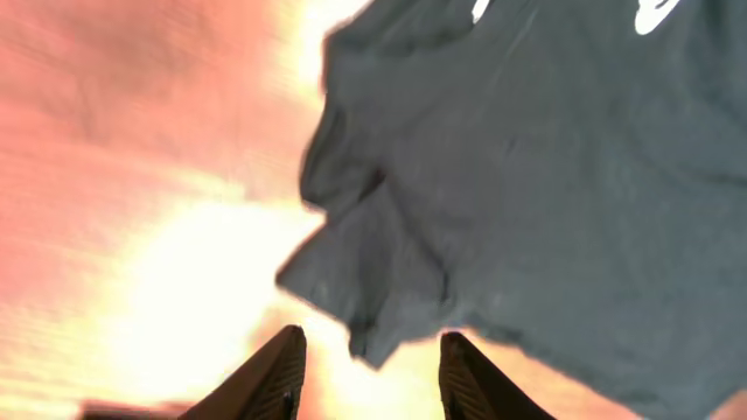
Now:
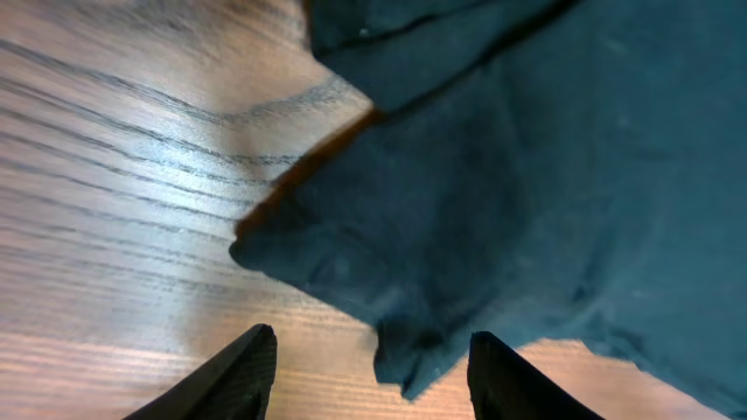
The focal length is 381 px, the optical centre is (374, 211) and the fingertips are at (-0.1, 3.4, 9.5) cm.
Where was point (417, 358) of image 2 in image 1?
[364, 337]
